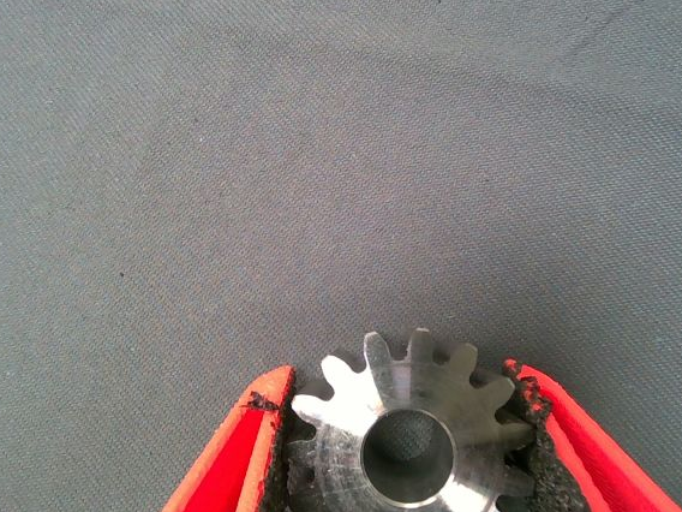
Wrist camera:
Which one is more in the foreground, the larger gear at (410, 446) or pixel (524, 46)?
larger gear at (410, 446)
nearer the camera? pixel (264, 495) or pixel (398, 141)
pixel (264, 495)
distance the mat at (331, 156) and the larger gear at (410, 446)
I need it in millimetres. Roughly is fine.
64
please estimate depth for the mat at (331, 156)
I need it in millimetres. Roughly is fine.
107
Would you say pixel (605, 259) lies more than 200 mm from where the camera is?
No
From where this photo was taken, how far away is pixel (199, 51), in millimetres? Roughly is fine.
111
